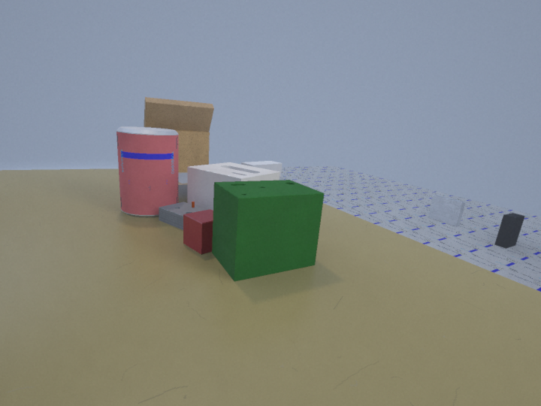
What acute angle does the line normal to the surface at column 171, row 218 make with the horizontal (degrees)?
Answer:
~0°
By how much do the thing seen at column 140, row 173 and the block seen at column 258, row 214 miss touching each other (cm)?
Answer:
~12.4 centimetres
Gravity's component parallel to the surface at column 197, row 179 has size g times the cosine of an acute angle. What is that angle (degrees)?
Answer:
~0°
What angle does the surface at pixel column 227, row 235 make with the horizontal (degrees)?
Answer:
~90°
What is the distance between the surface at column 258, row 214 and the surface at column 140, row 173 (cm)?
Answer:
~19.5 centimetres
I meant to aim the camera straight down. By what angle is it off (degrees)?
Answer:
~75°
